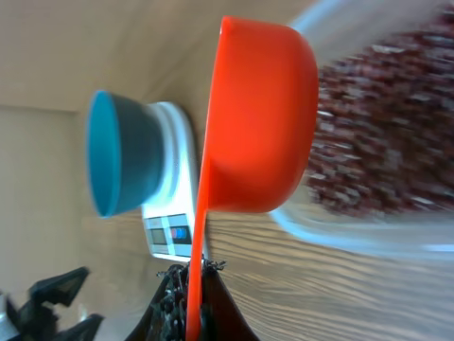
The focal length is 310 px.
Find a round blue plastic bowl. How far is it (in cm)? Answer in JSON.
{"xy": [123, 132], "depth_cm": 33.6}
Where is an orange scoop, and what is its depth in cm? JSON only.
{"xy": [264, 86], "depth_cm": 9.2}
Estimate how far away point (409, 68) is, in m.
0.149
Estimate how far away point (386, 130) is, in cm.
15.5
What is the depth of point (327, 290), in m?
0.233
